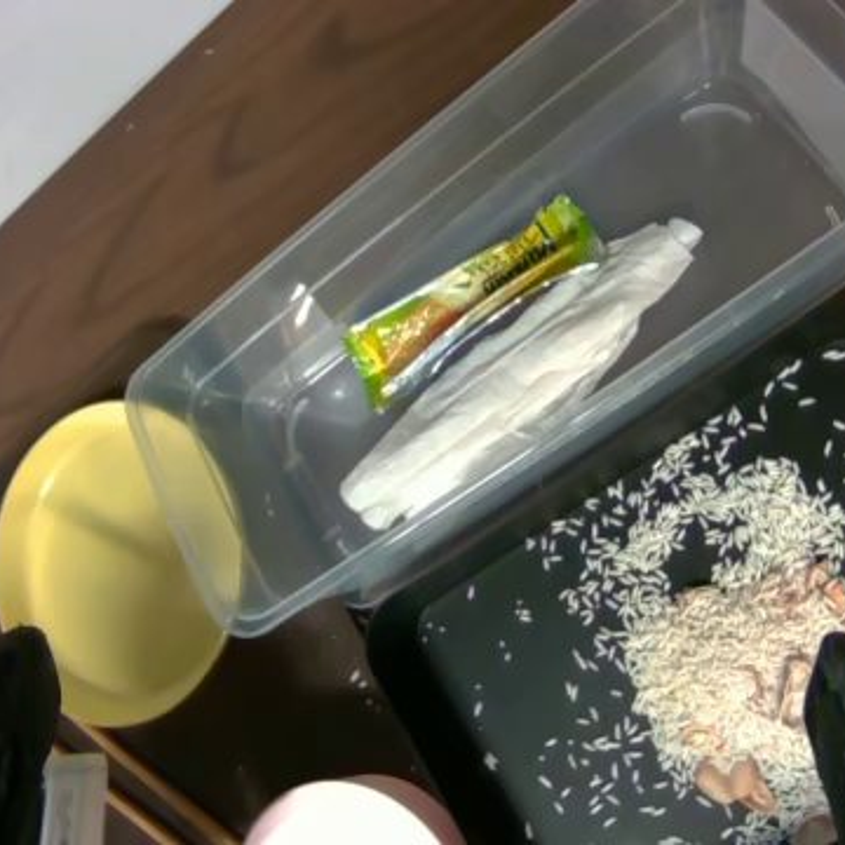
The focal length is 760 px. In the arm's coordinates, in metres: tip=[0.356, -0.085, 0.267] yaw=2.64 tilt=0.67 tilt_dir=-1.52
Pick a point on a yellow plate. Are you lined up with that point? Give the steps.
Yellow plate: pixel (92, 583)
Going straight down, the gripper lands at: (656, 569)
Error right in the image: about -0.330 m
Error up in the image: about -0.019 m
Image right, in the arm's axes = (cos(yaw), sin(yaw)) = (cos(2.64), sin(2.64)) = (-0.877, 0.481)
Image up, in the arm's axes = (-sin(yaw), cos(yaw)) = (-0.481, -0.877)
Move = error right * image right + error up * image up = -0.330 * (-0.877, 0.481) + (-0.019) * (-0.481, -0.877) = (0.299, -0.142) m
Goal = tip + move = (0.356, -0.085) + (0.299, -0.142) = (0.655, -0.227) m
Length of the move = sqrt(0.299^2 + (-0.142)^2) = 0.331 m
Lined up (within 0.02 m)? 0.331 >= 0.02, so no
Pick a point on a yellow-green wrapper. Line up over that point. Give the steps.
Yellow-green wrapper: pixel (400, 341)
Going straight down, the gripper lands at: (656, 569)
Error right in the image: about -0.118 m
Error up in the image: about 0.109 m
Image right, in the arm's axes = (cos(yaw), sin(yaw)) = (cos(2.64), sin(2.64)) = (-0.877, 0.481)
Image up, in the arm's axes = (-sin(yaw), cos(yaw)) = (-0.481, -0.877)
Move = error right * image right + error up * image up = -0.118 * (-0.877, 0.481) + 0.109 * (-0.481, -0.877) = (0.051, -0.152) m
Goal = tip + move = (0.356, -0.085) + (0.051, -0.152) = (0.407, -0.237) m
Length of the move = sqrt(0.051^2 + (-0.152)^2) = 0.160 m
Lined up before the move (within 0.02 m)? 0.160 >= 0.02, so no
